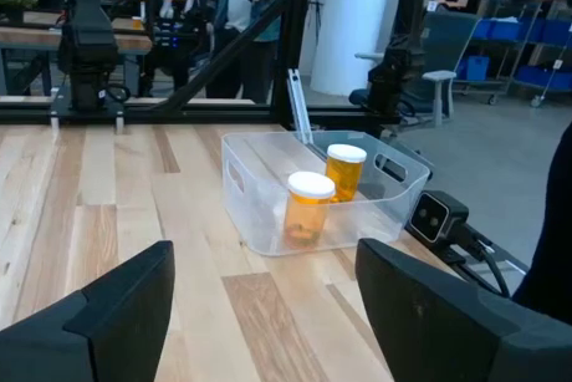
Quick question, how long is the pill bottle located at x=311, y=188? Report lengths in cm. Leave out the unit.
7.5

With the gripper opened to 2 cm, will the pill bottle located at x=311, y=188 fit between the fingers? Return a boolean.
False

